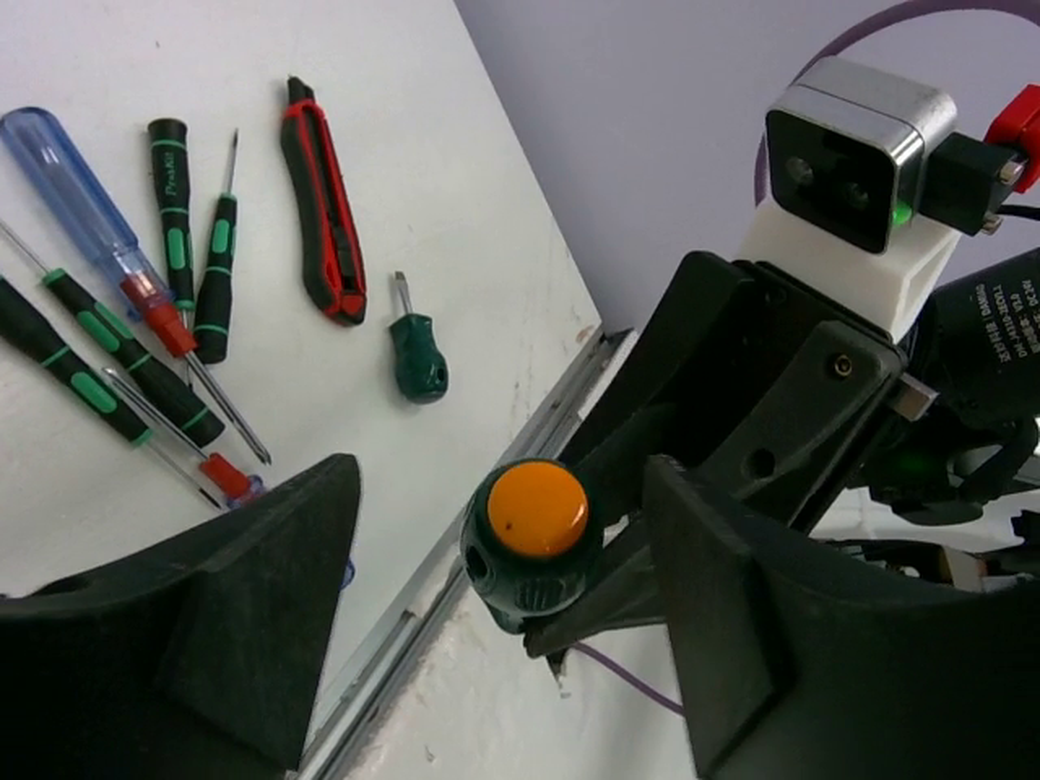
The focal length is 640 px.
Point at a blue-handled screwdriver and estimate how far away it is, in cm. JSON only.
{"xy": [73, 179], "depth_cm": 27.4}
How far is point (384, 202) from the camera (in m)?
0.456
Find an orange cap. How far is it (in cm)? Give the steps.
Position in the image: (538, 507)
Edges: (502, 474), (573, 545)
Apparent size = √((573 − 502)² + (545 − 474)²) = 100 px
Actual size ≈ 2.1 cm
Depth = focal length × actual size ÷ apparent size = 640 × 2.1 ÷ 100 = 13.4 cm
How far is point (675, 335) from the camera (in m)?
0.195
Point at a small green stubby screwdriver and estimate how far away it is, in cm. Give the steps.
Position in the image: (418, 350)
Edges: (391, 340), (435, 335)
Apparent size = √((435 − 391)² + (340 − 335)²) = 44 px
Actual size ≈ 2.9 cm
Depth = focal length × actual size ÷ apparent size = 640 × 2.9 ÷ 44 = 42.2 cm
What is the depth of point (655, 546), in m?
0.142
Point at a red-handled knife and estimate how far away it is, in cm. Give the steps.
Position in the image: (322, 203)
Edges: (302, 82), (341, 324)
Apparent size = √((341 − 302)² + (324 − 82)²) = 245 px
Actual size ≈ 15.9 cm
Depth = focal length × actual size ÷ apparent size = 640 × 15.9 ÷ 245 = 41.5 cm
